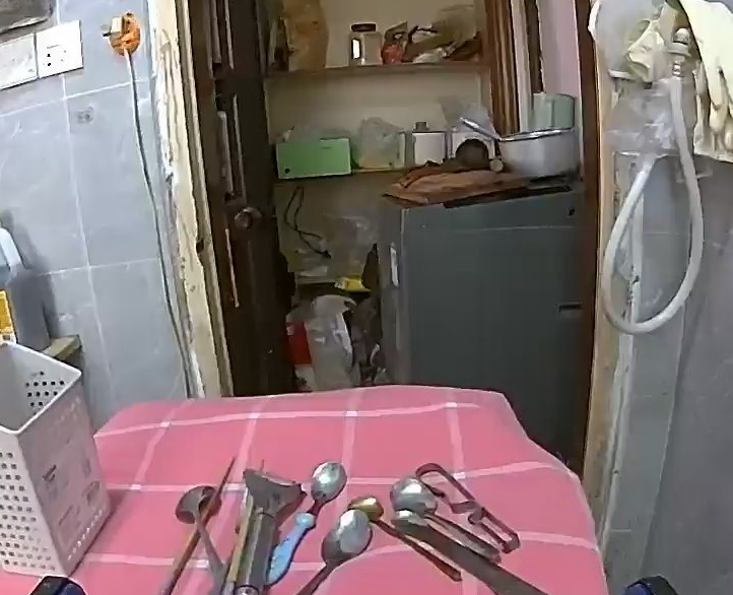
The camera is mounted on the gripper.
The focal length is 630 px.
Operator: How far does the spot at (715, 89) lie from the point of view of this shot?
(A) 15 in
(B) 26 in
Robot: (B) 26 in
Operator: How far does the spot at (473, 112) lie from the point of view of this shot?
(A) 133 in
(B) 82 in
Robot: (B) 82 in
Operator: How far does the spot at (508, 493) lie from the point of view of this shot?
(A) 19 in
(B) 9 in
(C) 5 in
Robot: (A) 19 in
Operator: How far does the spot at (189, 281) lie from the point of view of this shot?
(A) 40 in
(B) 71 in
Robot: (A) 40 in
Operator: How far does the spot at (367, 116) lie from the point of view of this shot?
(A) 88 in
(B) 22 in
(C) 44 in
(D) 11 in
Robot: (A) 88 in
Operator: How far does the spot at (654, 154) lie from the point of view of this shot?
(A) 22 in
(B) 32 in
(C) 46 in
(D) 67 in
Robot: (B) 32 in
